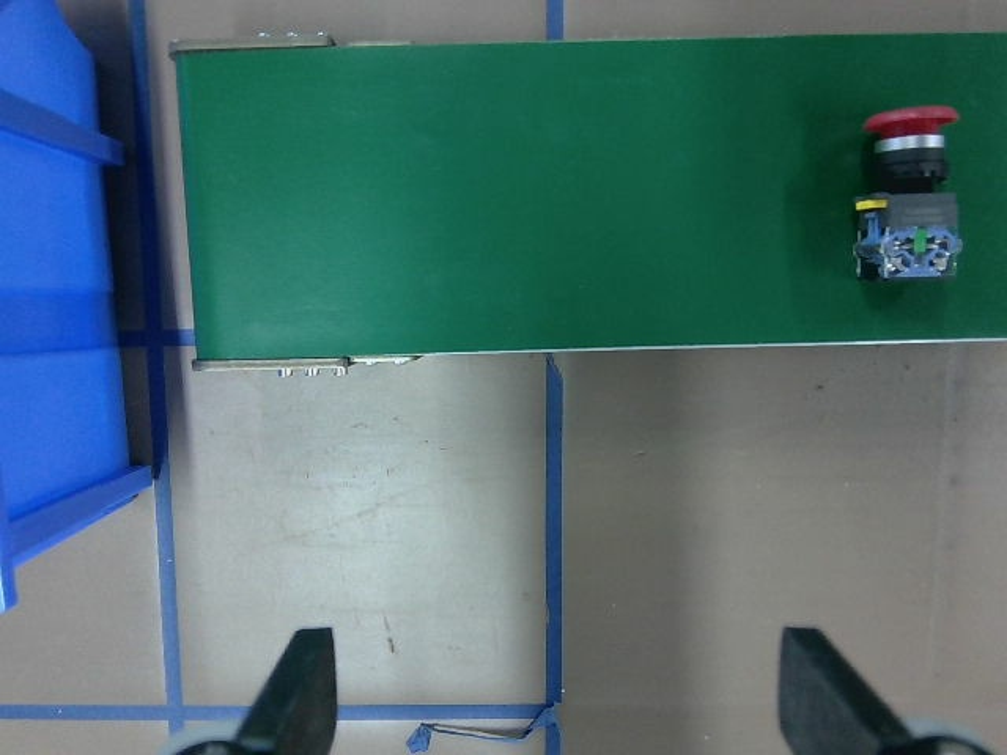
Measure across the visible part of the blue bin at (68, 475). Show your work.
Actual size ≈ 26.4 cm
Edges: (74, 36), (74, 532)
Apparent size = 532 - 36 = 496 px
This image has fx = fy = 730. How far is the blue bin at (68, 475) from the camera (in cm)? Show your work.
Distance = focal length · actual size / apparent size = 730 · 26.4 / 496 = 38.9 cm
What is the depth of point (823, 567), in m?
0.46
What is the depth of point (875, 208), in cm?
34.8
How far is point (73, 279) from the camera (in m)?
0.39
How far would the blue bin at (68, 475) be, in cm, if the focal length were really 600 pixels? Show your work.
Distance = focal length · actual size / apparent size = 600 · 26.4 / 496 = 31.9 cm
